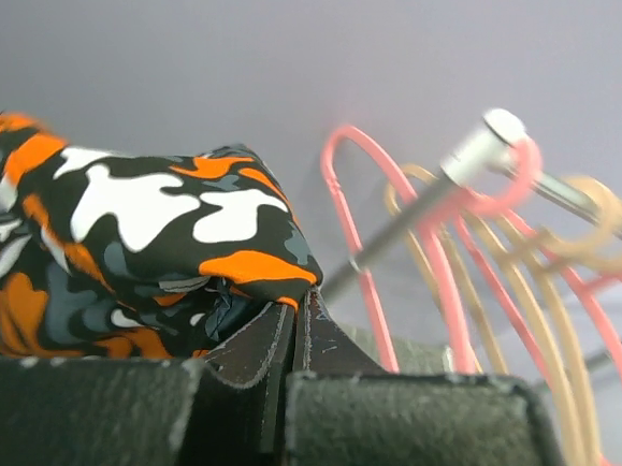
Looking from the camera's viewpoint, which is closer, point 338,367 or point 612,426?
point 338,367

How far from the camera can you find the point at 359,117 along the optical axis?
0.56 meters

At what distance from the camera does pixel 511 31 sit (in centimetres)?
49.6

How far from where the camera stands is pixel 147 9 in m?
0.44

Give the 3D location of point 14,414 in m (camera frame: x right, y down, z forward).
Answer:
(-0.022, 0.014, 0.031)

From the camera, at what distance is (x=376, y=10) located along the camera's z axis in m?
0.47

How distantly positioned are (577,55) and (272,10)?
1.253ft

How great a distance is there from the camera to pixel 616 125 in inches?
23.67

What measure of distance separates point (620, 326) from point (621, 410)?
15.5 cm

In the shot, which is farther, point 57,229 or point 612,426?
point 612,426

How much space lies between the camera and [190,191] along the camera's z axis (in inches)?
5.78

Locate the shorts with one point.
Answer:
(181,249)

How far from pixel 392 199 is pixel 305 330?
1.937ft

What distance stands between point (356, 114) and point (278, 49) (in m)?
0.13

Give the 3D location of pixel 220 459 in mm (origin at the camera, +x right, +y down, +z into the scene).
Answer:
(-10, 25, 46)

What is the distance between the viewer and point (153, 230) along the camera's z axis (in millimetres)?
129

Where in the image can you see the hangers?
(440, 273)

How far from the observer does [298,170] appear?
0.62m

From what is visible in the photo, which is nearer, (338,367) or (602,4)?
(338,367)
